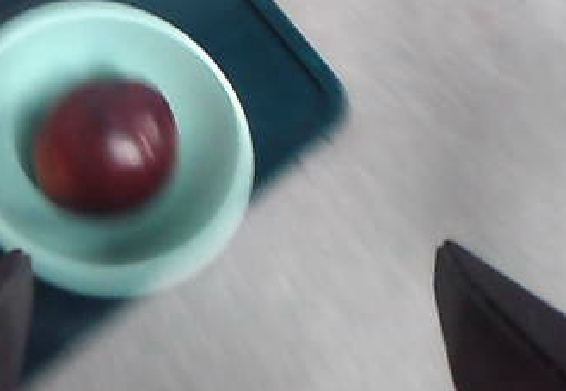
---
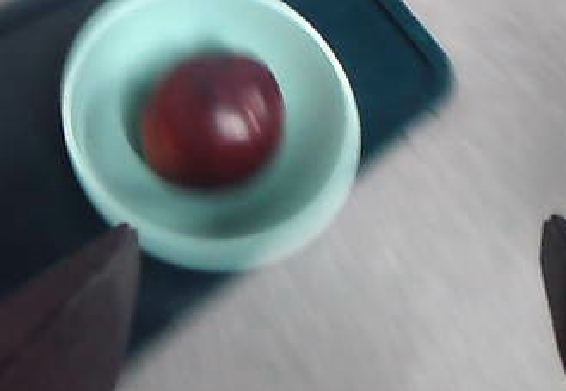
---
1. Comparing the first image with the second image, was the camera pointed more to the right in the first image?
yes
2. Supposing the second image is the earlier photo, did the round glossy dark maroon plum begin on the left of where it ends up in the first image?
no
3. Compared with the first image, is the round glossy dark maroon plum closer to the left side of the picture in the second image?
no
